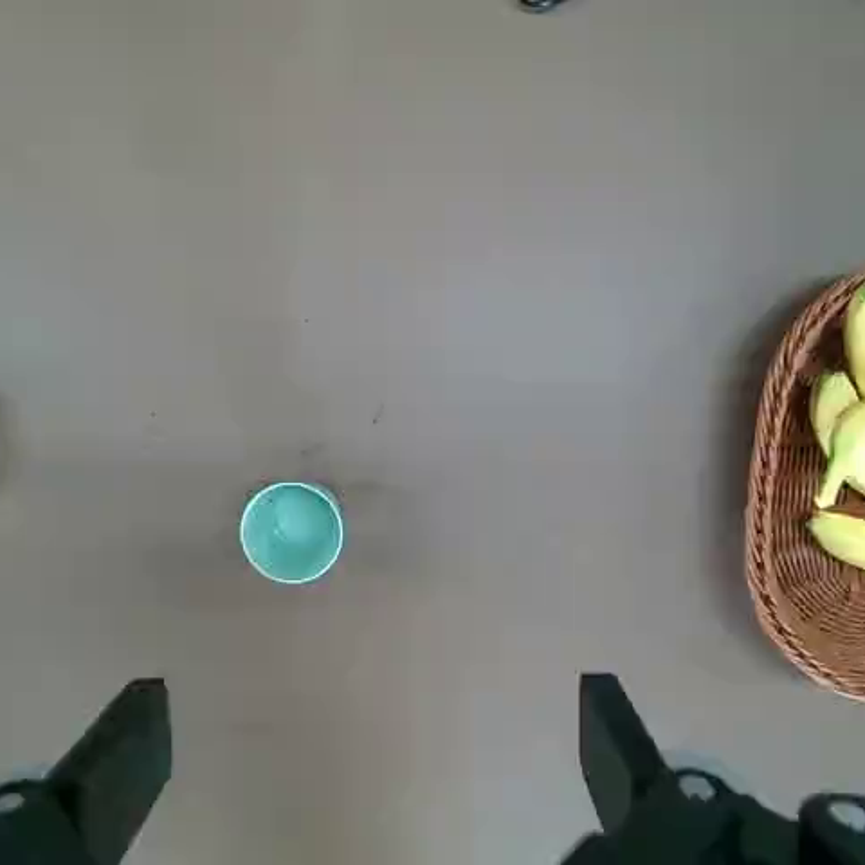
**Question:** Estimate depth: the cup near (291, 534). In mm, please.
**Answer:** 584 mm

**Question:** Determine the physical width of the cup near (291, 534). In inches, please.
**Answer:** 3.2 in

